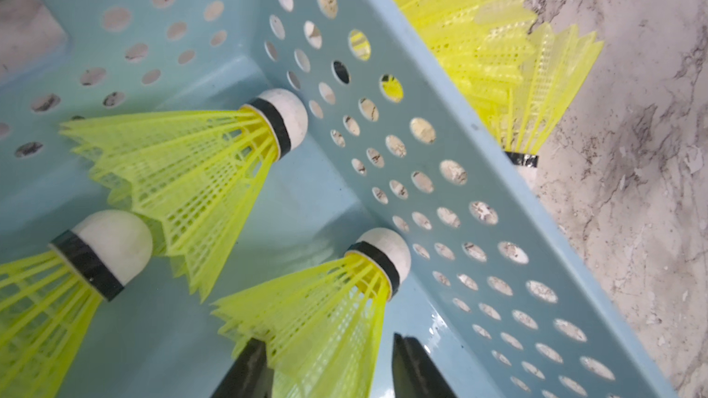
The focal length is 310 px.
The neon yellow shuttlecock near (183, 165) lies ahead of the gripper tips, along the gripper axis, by 1.0 inches.
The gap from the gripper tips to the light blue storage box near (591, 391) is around 3.6 inches.
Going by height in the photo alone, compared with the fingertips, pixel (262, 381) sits lower.
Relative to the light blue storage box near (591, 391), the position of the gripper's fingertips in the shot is higher.
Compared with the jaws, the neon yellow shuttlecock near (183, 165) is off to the left.
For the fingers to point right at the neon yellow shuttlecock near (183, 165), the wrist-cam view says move up.
